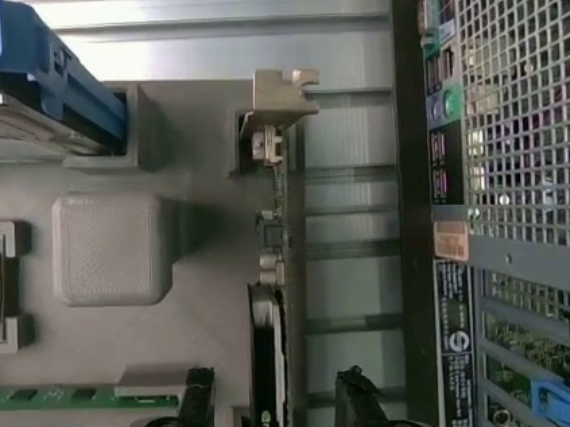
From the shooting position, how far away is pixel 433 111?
0.856 ft

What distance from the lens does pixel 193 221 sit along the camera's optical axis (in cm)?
27.2

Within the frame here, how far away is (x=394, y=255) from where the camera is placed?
0.286 meters

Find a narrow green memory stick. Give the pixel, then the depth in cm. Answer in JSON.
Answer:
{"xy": [26, 399], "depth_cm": 24.6}

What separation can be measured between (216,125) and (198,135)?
1.0 cm

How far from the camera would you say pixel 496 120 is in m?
0.204

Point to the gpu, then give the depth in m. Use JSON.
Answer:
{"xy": [274, 338], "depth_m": 0.199}

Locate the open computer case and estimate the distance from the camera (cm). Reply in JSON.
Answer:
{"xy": [551, 162], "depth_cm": 17.1}

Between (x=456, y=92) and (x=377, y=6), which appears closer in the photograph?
(x=456, y=92)

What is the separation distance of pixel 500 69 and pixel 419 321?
13.1 centimetres

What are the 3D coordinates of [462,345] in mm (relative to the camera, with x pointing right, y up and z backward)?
(90, -67, -272)

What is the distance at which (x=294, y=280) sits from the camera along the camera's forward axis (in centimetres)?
27.6

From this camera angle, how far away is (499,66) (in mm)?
198

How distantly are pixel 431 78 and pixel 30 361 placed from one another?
246 millimetres

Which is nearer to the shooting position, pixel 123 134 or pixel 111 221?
pixel 111 221

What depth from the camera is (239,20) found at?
0.279 metres

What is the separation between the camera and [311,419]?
0.934ft

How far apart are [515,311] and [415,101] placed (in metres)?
0.116

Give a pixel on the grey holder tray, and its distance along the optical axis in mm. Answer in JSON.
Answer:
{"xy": [187, 309], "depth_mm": 272}

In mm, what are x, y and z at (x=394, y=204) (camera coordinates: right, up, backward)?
(57, 5, -286)

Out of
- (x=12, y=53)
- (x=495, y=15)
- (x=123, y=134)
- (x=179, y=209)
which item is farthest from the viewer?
(x=179, y=209)
